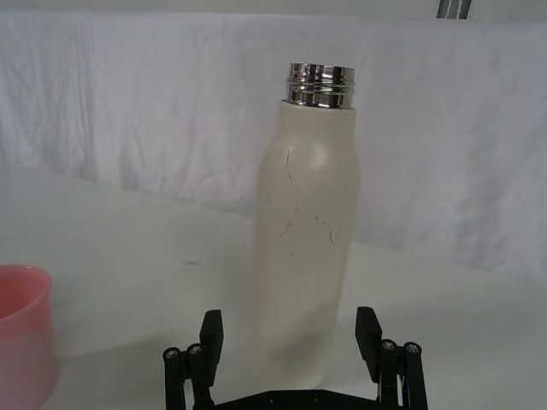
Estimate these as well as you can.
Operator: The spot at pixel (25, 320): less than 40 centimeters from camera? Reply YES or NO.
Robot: YES
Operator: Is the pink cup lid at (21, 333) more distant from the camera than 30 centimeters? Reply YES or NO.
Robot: NO
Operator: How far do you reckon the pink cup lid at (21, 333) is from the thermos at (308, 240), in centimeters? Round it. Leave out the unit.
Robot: 17
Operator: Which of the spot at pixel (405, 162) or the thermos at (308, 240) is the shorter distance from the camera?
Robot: thermos at (308, 240)
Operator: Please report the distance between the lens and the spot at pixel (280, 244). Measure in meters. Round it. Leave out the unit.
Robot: 0.20
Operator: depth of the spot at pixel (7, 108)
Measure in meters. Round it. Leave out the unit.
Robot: 0.74
